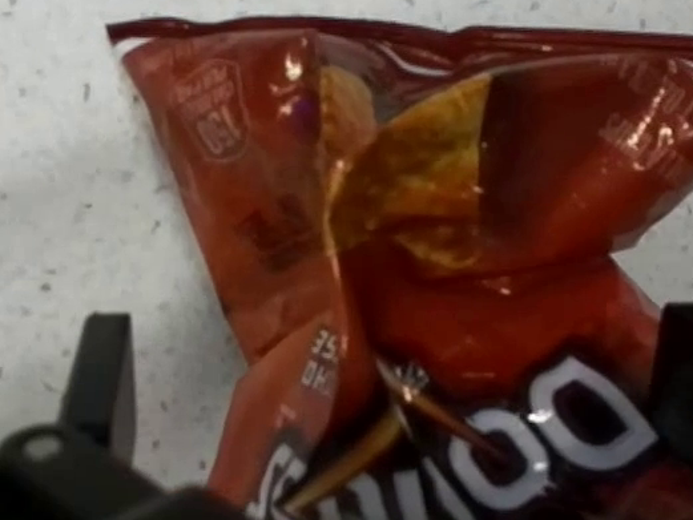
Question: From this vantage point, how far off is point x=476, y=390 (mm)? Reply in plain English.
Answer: 171 mm or so.

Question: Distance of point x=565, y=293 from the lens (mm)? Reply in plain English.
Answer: Roughly 188 mm from the viewpoint.

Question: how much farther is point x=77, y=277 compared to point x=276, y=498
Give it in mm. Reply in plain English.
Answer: About 41 mm further away.

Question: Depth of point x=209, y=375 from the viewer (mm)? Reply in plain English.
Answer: I'd say 225 mm.

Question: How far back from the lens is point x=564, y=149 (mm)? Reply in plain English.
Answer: 179 mm from the camera.

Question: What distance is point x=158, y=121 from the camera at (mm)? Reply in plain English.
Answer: Its depth is about 201 mm.

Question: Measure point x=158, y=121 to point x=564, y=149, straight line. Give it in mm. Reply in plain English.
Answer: Just about 81 mm.

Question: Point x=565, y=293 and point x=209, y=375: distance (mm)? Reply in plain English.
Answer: Just about 84 mm.

